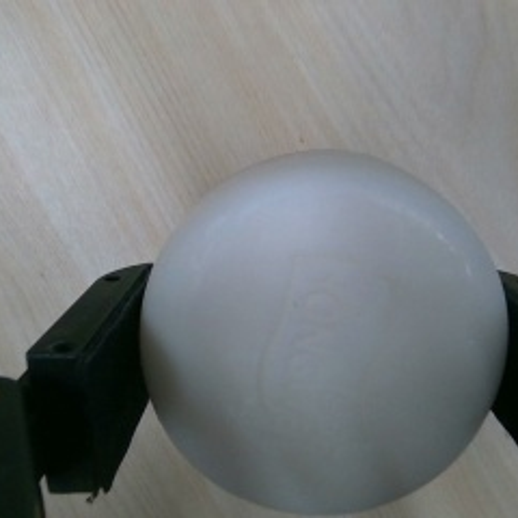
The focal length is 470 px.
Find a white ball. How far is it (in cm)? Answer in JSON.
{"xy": [324, 311], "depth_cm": 7.0}
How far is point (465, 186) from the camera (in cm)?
15.1
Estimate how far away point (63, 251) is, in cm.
15.1
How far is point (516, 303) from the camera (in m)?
0.080
